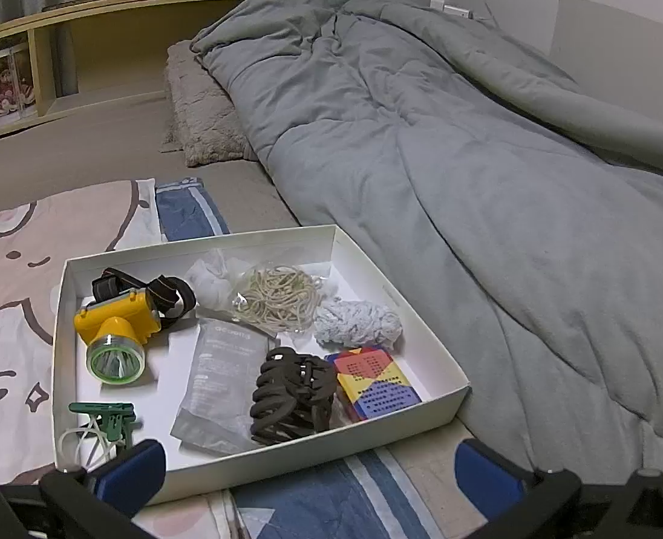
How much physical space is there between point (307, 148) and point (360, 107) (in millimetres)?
129

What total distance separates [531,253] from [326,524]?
25.9cm

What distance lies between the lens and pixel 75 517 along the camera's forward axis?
0.192ft

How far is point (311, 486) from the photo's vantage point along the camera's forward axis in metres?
0.298

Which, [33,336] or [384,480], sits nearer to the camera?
[384,480]

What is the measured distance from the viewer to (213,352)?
0.366m

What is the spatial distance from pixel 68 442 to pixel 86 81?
1.290 metres

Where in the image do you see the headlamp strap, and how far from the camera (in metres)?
[166,290], 0.392 metres

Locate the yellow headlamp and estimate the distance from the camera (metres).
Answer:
(117, 335), 0.341 metres

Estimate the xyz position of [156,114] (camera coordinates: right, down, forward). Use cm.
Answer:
(-41.6, -39.0, 100.1)

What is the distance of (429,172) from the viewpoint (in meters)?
0.475

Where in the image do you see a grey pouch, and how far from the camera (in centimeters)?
(223, 390), 34.0 centimeters

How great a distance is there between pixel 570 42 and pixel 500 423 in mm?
803

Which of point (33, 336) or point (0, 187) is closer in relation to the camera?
point (33, 336)

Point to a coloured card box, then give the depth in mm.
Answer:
(377, 384), 371 mm

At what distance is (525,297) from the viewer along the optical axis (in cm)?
32.8

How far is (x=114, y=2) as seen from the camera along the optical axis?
888mm

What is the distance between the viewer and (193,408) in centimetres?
31.9

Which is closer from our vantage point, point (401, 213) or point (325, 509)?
point (325, 509)

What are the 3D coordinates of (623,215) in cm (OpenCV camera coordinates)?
(27.9, -6.1, 36.8)

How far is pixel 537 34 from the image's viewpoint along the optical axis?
82.9 cm
